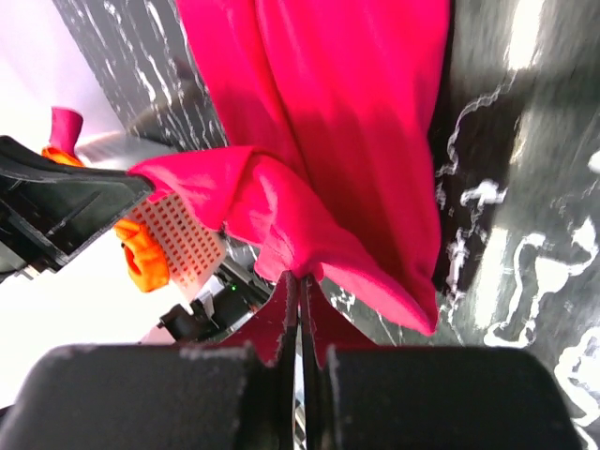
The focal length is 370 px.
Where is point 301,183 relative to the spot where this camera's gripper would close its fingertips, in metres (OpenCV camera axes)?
(0.000, -0.044, 0.052)

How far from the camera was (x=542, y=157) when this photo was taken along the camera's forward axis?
14.1 centimetres

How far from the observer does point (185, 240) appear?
0.513m

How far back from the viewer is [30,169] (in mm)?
255

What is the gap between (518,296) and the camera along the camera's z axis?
0.627ft

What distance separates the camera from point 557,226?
0.501ft

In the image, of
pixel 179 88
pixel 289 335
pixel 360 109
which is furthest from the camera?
pixel 179 88

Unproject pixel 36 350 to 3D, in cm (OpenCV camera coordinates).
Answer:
(-53.6, 24.3, 72.7)

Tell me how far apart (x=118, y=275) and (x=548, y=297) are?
0.829 metres

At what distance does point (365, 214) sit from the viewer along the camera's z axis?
0.220 meters

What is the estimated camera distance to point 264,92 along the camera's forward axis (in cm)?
22.2

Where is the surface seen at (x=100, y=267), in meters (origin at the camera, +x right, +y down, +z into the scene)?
(-0.433, 0.082, 0.776)

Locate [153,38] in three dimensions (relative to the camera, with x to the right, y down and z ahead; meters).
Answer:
(-0.143, -0.180, 0.344)

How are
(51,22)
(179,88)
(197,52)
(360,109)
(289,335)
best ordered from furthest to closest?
(51,22)
(179,88)
(197,52)
(360,109)
(289,335)

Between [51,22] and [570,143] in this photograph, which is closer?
[570,143]

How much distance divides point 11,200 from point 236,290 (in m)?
0.412

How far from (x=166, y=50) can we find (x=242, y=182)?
7.90 inches

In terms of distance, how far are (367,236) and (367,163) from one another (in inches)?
1.94

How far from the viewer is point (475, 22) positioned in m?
0.131

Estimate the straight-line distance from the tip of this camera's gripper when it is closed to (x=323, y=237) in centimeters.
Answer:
2.5

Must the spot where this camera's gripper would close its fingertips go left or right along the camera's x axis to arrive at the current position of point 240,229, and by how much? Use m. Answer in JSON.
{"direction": "left", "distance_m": 0.039}

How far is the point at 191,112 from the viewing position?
377 mm

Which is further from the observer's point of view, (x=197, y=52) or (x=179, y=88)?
(x=179, y=88)

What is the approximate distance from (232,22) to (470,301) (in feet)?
0.705

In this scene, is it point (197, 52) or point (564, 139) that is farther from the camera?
point (197, 52)

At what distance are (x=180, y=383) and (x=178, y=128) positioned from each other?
1.476 feet

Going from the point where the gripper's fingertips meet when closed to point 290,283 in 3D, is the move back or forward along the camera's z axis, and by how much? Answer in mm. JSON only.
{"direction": "back", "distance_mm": 24}
